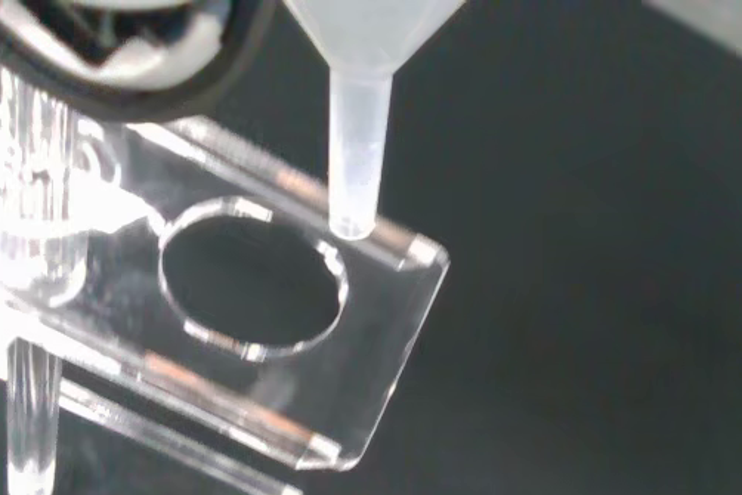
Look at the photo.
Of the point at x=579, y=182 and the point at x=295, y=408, the point at x=579, y=182 is lower.
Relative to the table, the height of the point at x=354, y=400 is 18.4 centimetres.
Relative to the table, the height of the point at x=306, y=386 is 18.3 centimetres.
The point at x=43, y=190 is 18.5 centimetres above the table.
